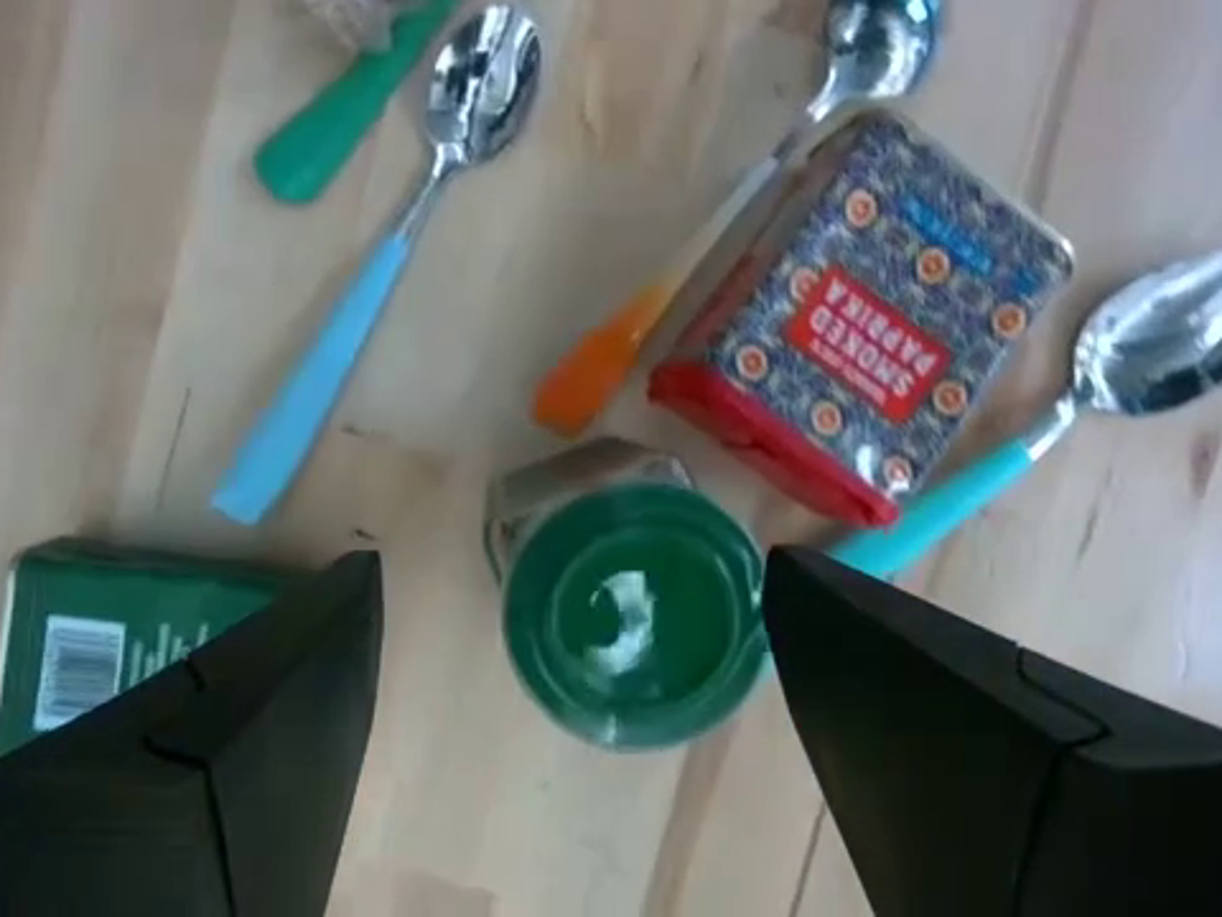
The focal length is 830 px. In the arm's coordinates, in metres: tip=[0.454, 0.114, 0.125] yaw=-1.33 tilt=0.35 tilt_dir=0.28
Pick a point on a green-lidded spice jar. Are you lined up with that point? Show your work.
Green-lidded spice jar: pixel (632, 620)
Where the gripper would land: (583, 569)
Error right in the picture ≈ 0.007 m
Error up in the picture ≈ -0.008 m
Picture right, in the arm's axes = (cos(yaw), sin(yaw)) = (cos(-1.33), sin(-1.33)) = (0.238, -0.971)
Picture up, in the arm's axes = (-sin(yaw), cos(yaw)) = (0.971, 0.238)
Move = error right · picture right + error up · picture up = 0.007 · (0.238, -0.971) + (-0.008) · (0.971, 0.238) = (-0.006, -0.009) m
New position = tip + move = (0.454, 0.114) + (-0.006, -0.009) = (0.448, 0.105) m
Length of the move = √((-0.006)² + (-0.009)²) = 0.011 m
Lined up (within 0.02 m)? 0.011 < 0.02, so yes
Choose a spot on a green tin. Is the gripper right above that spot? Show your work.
Green tin: pixel (110, 661)
Where the gripper would land: (583, 569)
Error right in the picture ≈ -0.114 m
Error up in the picture ≈ -0.035 m
Picture right, in the arm's axes = (cos(yaw), sin(yaw)) = (cos(-1.33), sin(-1.33)) = (0.238, -0.971)
Picture up, in the arm's axes = (-sin(yaw), cos(yaw)) = (0.971, 0.238)
Move = error right · picture right + error up · picture up = -0.114 · (0.238, -0.971) + (-0.035) · (0.971, 0.238) = (-0.061, 0.102) m
New position = tip + move = (0.454, 0.114) + (-0.061, 0.102) = (0.393, 0.216) m
Length of the move = √((-0.061)² + 0.102²) = 0.119 m
Lined up (within 0.02 m)? 0.119 ≥ 0.02, so no
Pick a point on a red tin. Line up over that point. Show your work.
Red tin: pixel (869, 301)
Where the gripper would land: (583, 569)
Error right in the picture ≈ 0.071 m
Error up in the picture ≈ 0.054 m
Picture right, in the arm's axes = (cos(yaw), sin(yaw)) = (cos(-1.33), sin(-1.33)) = (0.238, -0.971)
Picture up, in the arm's axes = (-sin(yaw), cos(yaw)) = (0.971, 0.238)
Move = error right · picture right + error up · picture up = 0.071 · (0.238, -0.971) + 0.054 · (0.971, 0.238) = (0.069, -0.056) m
New position = tip + move = (0.454, 0.114) + (0.069, -0.056) = (0.523, 0.058) m
Length of the move = √(0.069² + (-0.056)²) = 0.089 m
Lined up already (within 0.02 m)? 0.089 ≥ 0.02, so no
